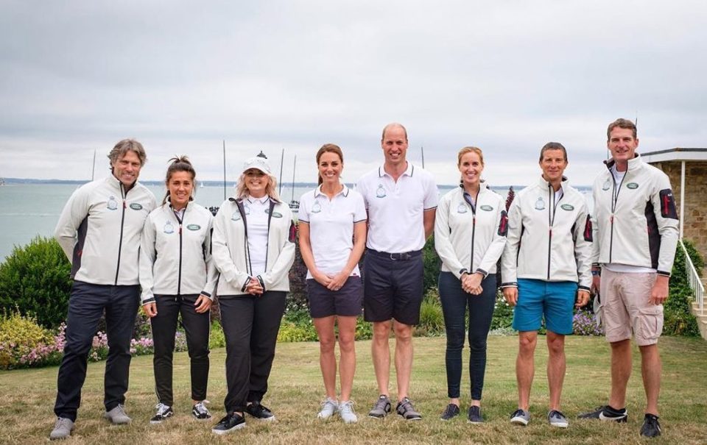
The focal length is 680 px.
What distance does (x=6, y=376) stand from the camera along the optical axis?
11180 mm

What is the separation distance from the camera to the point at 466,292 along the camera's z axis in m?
5.68

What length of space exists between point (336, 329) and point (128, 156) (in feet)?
29.2

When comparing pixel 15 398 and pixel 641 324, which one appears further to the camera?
pixel 15 398

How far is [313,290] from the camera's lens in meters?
5.64

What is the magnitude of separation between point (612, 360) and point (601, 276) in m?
0.74

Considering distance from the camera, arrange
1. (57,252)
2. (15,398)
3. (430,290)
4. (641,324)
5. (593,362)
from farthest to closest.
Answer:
1. (430,290)
2. (57,252)
3. (593,362)
4. (15,398)
5. (641,324)

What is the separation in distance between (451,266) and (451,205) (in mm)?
523

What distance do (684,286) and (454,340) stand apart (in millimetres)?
11988

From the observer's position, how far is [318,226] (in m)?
5.61

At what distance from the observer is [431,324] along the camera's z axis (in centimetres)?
1496

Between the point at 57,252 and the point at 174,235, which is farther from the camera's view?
the point at 57,252

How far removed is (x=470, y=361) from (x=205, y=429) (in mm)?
2269

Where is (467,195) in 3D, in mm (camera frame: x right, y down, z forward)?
(964, -231, 5750)

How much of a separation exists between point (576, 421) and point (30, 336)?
10.4 metres

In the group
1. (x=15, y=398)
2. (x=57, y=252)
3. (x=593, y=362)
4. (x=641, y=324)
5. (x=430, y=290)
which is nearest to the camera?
(x=641, y=324)

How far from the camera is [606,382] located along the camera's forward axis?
9742 mm

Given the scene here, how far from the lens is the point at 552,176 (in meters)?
5.62

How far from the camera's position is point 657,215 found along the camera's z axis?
18.1 feet

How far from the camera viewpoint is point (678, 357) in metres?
12.2

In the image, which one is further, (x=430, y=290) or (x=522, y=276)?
(x=430, y=290)

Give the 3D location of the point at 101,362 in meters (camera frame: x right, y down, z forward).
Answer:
(-4.67, 2.60, 12.60)

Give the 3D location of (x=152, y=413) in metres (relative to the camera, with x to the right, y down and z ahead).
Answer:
(-1.81, 1.72, 6.10)
